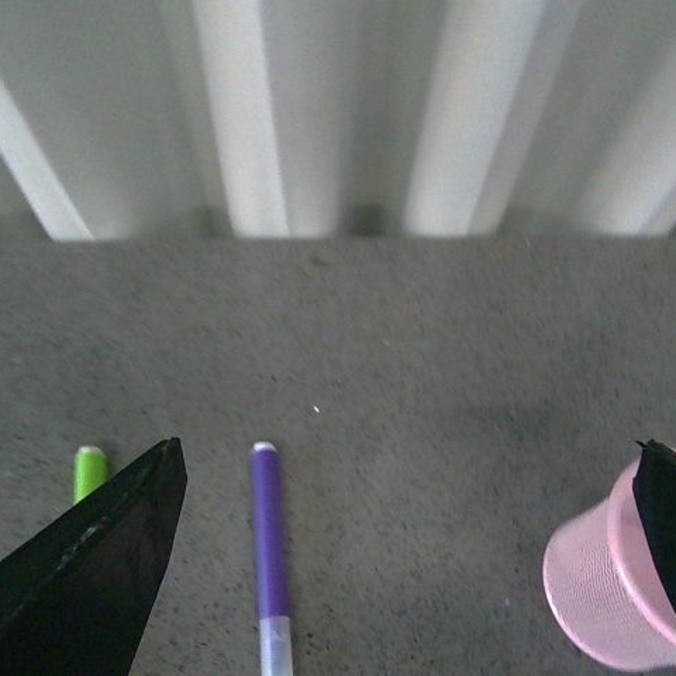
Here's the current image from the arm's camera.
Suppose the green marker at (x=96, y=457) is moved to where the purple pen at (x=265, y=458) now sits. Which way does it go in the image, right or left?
right
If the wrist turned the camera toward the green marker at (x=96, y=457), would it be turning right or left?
left
